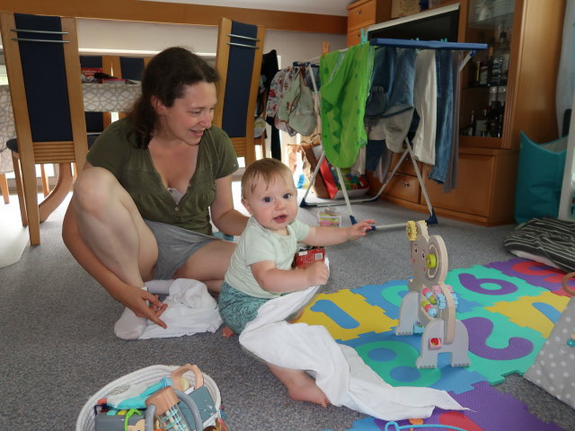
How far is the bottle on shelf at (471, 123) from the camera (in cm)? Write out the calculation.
Edges: (472, 110), (470, 136)
Real size ≈ 15.7 cm
Apparent size = sqrt((472 - 470)^2 + (136 - 110)^2) = 26 px
Focal length ≈ 430 px
Distance = focal length * real size / apparent size = 430 * 15.7 / 26 = 259.7 cm
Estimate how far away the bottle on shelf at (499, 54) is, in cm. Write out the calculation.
Edges: (501, 24), (497, 85)
Real size ≈ 34.1 cm
Apparent size = sqrt((501 - 497)^2 + (85 - 24)^2) = 61 px
Distance = focal length * real size / apparent size = 430 * 34.1 / 61 = 240.4 cm
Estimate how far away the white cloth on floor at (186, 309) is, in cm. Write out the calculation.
Edges: (148, 322), (222, 322)
Real size ≈ 21.1 cm
Apparent size = 222 - 148 = 74 px
Distance = focal length * real size / apparent size = 430 * 21.1 / 74 = 122.6 cm
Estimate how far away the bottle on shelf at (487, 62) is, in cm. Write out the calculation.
Edges: (489, 44), (485, 85)
Real size ≈ 23.5 cm
Apparent size = sqrt((489 - 485)^2 + (85 - 44)^2) = 41 px
Distance = focal length * real size / apparent size = 430 * 23.5 / 41 = 246.5 cm
